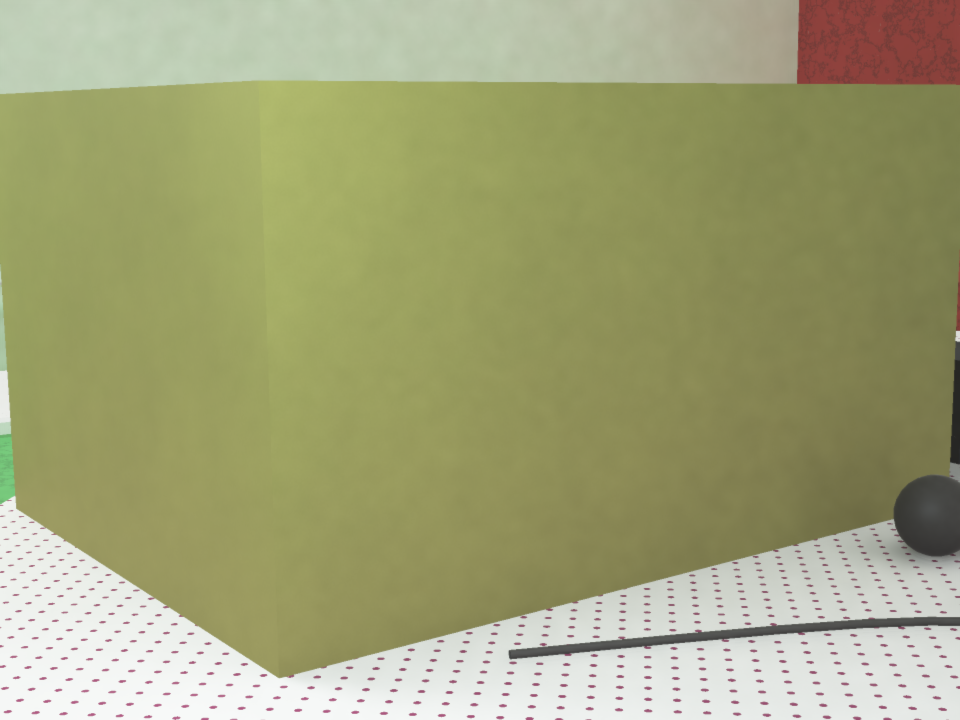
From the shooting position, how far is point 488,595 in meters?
0.597

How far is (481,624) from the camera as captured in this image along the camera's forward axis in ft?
1.958

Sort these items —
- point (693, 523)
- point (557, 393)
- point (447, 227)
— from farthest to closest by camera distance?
1. point (693, 523)
2. point (557, 393)
3. point (447, 227)

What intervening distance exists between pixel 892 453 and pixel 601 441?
7.77 inches

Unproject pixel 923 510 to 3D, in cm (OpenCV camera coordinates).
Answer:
(20.4, 6.9, 66.8)

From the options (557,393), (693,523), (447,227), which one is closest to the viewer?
(447,227)

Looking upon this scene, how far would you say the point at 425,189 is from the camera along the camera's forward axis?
1.815 ft

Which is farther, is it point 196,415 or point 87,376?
point 87,376

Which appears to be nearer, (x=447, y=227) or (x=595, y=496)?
(x=447, y=227)

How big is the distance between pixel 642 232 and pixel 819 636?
182mm

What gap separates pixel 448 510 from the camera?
1.901 ft

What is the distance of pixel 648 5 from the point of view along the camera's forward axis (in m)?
5.175

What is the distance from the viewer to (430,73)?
4.758 m

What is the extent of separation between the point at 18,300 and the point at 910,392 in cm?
45.9

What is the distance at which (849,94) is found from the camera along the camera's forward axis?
686 mm

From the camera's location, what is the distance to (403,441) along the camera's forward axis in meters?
0.562

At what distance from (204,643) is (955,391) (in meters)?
0.489

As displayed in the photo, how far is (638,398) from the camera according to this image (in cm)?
63.2

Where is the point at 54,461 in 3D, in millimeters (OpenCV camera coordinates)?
(-212, 51, 725)

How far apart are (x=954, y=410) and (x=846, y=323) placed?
19.1 cm

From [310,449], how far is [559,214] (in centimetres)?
14.4

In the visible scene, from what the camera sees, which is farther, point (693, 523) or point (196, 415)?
point (693, 523)

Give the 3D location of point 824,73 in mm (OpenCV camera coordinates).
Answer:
(1296, -1078, 5460)
